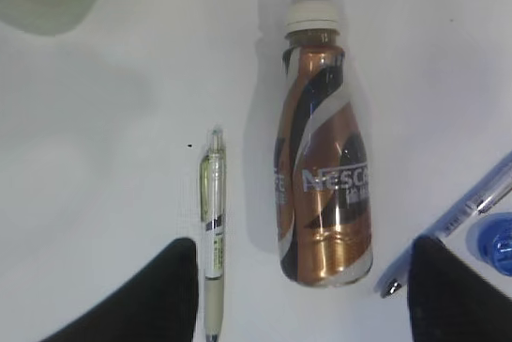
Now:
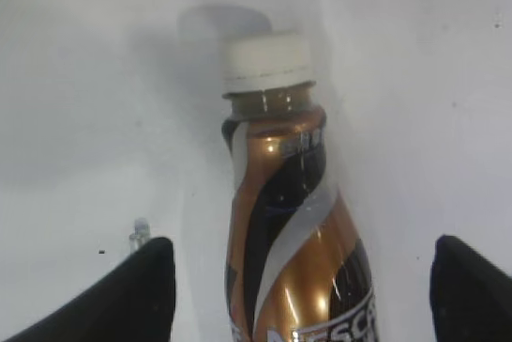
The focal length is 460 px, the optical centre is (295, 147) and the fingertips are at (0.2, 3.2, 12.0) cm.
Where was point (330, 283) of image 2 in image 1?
[342, 145]
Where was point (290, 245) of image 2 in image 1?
[320, 119]
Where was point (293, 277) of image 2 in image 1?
[320, 138]
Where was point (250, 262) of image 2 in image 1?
[295, 129]
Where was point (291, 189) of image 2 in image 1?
[322, 87]
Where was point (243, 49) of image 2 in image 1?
[301, 6]
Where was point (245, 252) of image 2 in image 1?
[292, 124]
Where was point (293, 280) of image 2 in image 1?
[320, 140]
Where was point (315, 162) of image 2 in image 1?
[337, 75]
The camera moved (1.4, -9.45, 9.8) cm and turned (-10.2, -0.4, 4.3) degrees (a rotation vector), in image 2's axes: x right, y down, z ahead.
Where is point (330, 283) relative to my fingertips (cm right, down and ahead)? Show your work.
In image 1: (342, 145)
Lens distortion: small
Without the rotation = (342, 145) rotated by (10.2, 0.4, -4.3) degrees = (343, 58)
Shift in y = 58 − 283 = -225 px
Pixels from centre = 58 − 147 = -89 px
Depth = (focal length × move down − pixels from centre × move ahead) ÷ shift = (460 × (-9.45) − (-89) × 9.8) ÷ (-225) = (-4347 − (-872.2)) ÷ (-225) = -3474.8 ÷ (-225) = 15.4 cm
Right of the camera = (x − centre x) × depth ÷ focal length = (330 − 295) × 15.4 ÷ 460 = 1.2 cm
Down from the camera = (y − centre y) × depth ÷ focal length = (283 − 147) × 15.4 ÷ 460 = 4.6 cm
Offset = (right, down, depth) − fingertips = (1.2, 4.6, 15.4) − (0.2, 3.2, 12.0) = (1.0, 1.4, 3.4) cm
Between the fingers? no
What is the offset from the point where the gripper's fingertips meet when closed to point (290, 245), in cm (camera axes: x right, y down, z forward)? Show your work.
In image 1: (320, 119)
Lens distortion: small
Without the rotation = (320, 119) rotated by (10.2, 0.4, -4.3) degrees = (319, 33)
Shift in y = 33 − 245 = -212 px
Pixels from centre = 33 − 147 = -114 px
Depth = (focal length × move down − pixels from centre × move ahead) ÷ shift = (460 × (-9.45) − (-114) × 9.8) ÷ (-212) = (-4347 − (-1117.2)) ÷ (-212) = -3229.8 ÷ (-212) = 15.2 cm
Right of the camera = (x − centre x) × depth ÷ focal length = (290 − 295) × 15.2 ÷ 460 = -0.2 cm
Down from the camera = (y − centre y) × depth ÷ focal length = (245 − 147) × 15.2 ÷ 460 = 3.2 cm
Offset = (right, down, depth) − fingertips = (-0.2, 3.2, 15.2) − (0.2, 3.2, 12.0) = (-0.4, 0.0, 3.2) cm
Between the fingers? no
